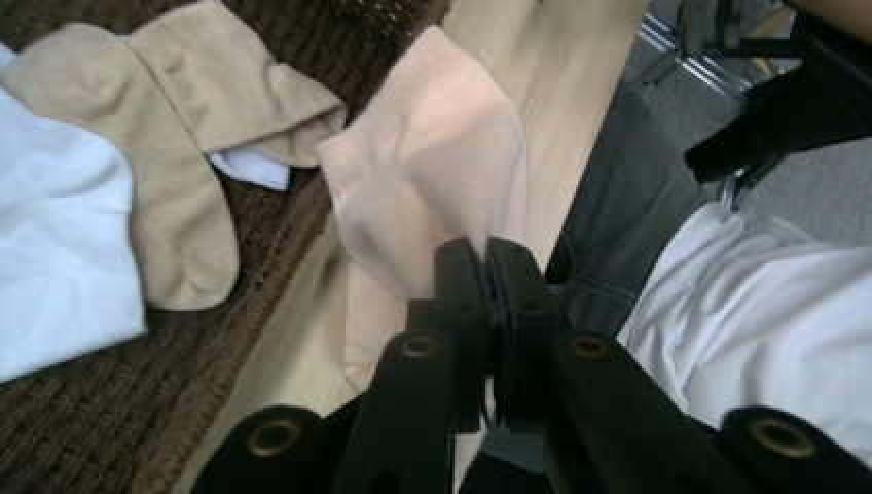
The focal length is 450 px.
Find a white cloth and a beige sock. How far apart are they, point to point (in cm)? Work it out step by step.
White cloth: at (70, 293), depth: about 23.6 cm
Beige sock: at (81, 77), depth: about 22.8 cm
Difference across the image: about 11.3 cm
Depth difference = 23.6 - 22.8 = 0.8 cm
Distance = sqrt(difference across the image^2 + depth difference^2) = sqrt(11.3^2 + 0.8^2) = 11.3 cm
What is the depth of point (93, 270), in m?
0.238
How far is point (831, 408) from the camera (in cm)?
31.5
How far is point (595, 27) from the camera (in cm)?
38.7
